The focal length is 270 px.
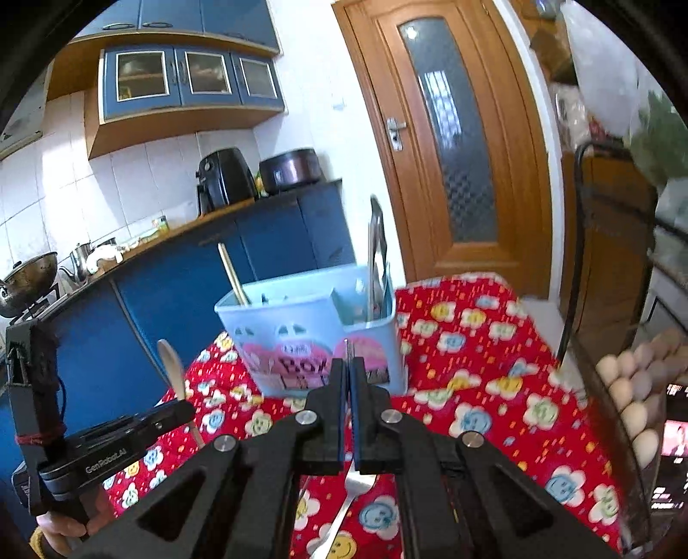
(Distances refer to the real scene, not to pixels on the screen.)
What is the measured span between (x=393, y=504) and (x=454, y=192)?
52.80 inches

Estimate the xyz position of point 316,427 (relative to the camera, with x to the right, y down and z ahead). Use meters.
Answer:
(-0.009, 0.040, 0.074)

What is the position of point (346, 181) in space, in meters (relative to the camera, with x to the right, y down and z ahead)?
(0.010, -0.665, 1.393)

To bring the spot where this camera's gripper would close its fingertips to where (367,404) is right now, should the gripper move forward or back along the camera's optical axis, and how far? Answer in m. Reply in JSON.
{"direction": "back", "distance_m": 0.043}

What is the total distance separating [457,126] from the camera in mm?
998

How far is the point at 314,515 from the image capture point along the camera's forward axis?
0.164 meters

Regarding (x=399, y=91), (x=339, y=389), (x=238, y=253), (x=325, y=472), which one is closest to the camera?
(x=325, y=472)

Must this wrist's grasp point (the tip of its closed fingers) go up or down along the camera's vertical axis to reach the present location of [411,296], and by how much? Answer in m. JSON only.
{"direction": "up", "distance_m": 0.040}

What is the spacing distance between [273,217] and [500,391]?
0.978 meters

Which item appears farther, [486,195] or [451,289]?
[486,195]

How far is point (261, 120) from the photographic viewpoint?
132.7 centimetres

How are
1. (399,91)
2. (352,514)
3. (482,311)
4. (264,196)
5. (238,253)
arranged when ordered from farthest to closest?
(264,196)
(399,91)
(238,253)
(482,311)
(352,514)

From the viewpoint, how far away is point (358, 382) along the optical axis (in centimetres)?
9.8

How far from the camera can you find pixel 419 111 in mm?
1030

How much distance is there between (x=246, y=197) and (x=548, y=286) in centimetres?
160.5

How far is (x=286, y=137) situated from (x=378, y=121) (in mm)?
597

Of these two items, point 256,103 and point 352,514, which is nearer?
point 352,514

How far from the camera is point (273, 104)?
117.7 centimetres

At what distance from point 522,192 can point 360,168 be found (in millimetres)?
869

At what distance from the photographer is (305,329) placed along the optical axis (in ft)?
0.803

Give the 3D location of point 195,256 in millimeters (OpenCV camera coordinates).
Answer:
(-447, -127, 695)

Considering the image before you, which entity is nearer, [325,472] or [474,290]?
[325,472]

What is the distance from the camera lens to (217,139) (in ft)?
3.956

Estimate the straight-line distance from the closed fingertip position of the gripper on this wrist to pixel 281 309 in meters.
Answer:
0.128

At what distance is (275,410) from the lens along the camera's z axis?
10.97 inches

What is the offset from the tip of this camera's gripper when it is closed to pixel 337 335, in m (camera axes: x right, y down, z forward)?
(-0.008, -0.003, 0.113)

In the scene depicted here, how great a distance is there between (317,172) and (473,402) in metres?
1.307
